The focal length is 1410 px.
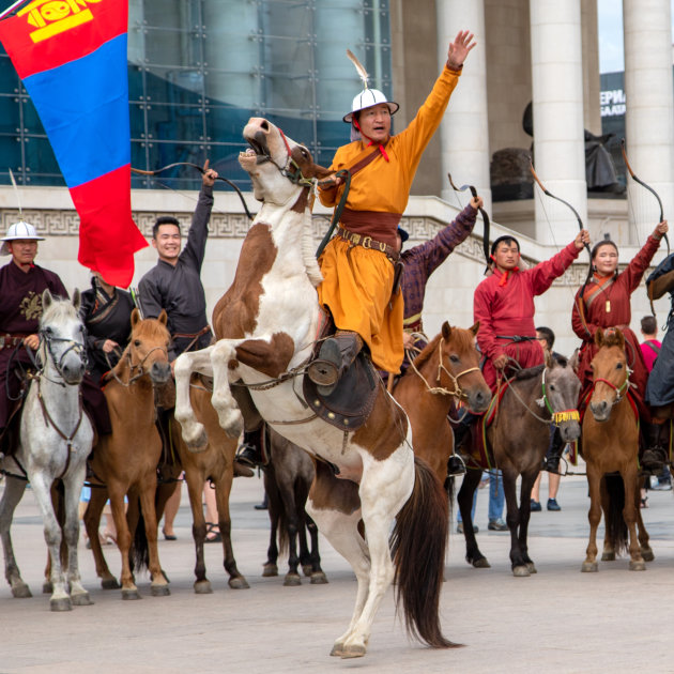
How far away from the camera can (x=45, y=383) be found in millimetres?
11102

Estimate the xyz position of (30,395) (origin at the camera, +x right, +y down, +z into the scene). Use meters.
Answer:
(-2.46, 0.47, 11.30)

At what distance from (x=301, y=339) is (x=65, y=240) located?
18168mm

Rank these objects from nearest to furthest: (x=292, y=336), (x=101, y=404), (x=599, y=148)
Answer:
(x=292, y=336) < (x=101, y=404) < (x=599, y=148)

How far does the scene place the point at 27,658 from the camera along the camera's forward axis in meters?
8.49

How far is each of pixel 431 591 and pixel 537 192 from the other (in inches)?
1029

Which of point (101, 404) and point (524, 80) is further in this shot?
point (524, 80)

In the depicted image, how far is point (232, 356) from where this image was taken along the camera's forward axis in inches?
305

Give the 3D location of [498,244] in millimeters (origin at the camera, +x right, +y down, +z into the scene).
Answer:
(1523, -875, 13328)

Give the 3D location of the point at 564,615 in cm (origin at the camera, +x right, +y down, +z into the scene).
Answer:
(155, 190, 959)

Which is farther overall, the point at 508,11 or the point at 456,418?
the point at 508,11

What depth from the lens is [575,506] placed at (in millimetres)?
18891

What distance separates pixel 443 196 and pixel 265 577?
2357cm

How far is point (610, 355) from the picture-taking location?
12.4m

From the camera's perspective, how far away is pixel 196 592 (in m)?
11.7

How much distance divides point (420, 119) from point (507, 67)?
35.5 meters

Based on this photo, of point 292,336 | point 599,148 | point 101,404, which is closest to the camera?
point 292,336

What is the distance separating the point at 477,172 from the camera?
34469 millimetres

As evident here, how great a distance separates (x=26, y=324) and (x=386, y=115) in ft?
14.0

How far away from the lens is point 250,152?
26.9 feet

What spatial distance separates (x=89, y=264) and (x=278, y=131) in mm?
3365

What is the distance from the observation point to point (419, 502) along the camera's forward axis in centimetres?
888

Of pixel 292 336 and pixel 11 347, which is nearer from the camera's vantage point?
pixel 292 336
